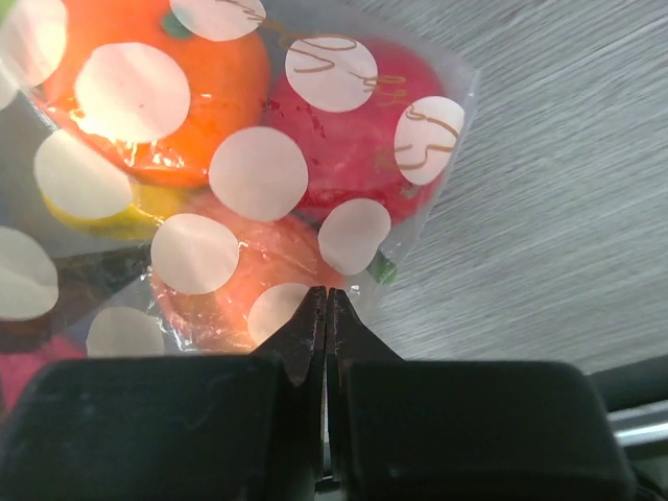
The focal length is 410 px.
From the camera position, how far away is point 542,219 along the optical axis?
198mm

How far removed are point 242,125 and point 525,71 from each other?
12.7cm

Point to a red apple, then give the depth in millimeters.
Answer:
[376, 146], 148 millimeters

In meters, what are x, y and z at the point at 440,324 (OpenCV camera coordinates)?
(0.059, 0.042, 0.230)

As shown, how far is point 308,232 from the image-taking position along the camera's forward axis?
147 mm

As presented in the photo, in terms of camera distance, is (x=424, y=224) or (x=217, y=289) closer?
(x=217, y=289)

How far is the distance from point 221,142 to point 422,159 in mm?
73

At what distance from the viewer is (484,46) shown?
0.586 feet

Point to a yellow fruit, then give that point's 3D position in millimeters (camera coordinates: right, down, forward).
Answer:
(134, 220), at (-72, -10, 145)

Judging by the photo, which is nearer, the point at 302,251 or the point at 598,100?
the point at 302,251

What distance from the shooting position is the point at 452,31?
0.588ft

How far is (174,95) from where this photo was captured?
135mm

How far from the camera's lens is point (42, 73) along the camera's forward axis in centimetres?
13.3

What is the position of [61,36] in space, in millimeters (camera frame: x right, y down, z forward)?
(-89, -69, 131)

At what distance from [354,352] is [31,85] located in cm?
13.8

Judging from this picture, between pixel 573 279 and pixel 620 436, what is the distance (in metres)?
0.101

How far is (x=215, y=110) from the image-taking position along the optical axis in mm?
137

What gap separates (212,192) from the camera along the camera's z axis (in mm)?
142

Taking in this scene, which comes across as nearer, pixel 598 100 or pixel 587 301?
pixel 598 100
